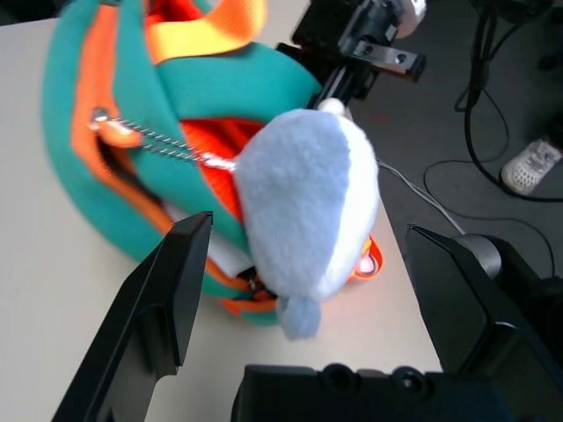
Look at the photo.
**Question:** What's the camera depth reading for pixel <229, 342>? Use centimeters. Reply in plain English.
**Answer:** Pixel <229, 342> sits about 33.4 cm away.

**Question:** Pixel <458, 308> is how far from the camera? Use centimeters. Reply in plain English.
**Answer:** Roughly 9.0 cm.

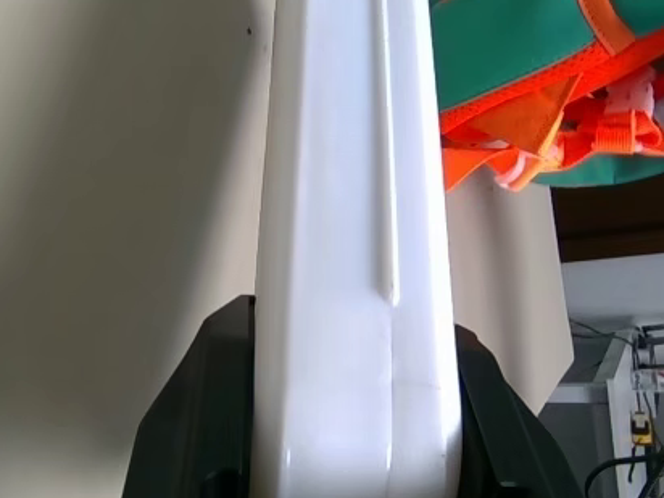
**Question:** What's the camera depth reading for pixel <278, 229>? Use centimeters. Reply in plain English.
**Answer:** Pixel <278, 229> sits about 10.1 cm away.

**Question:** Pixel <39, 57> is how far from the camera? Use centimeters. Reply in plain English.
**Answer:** Roughly 17.5 cm.

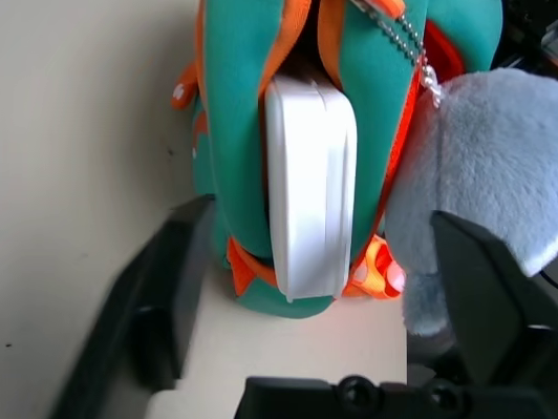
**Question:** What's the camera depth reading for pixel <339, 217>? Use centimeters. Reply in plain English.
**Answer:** Pixel <339, 217> sits about 16.0 cm away.

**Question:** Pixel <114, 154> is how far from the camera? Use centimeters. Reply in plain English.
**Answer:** Roughly 33.2 cm.

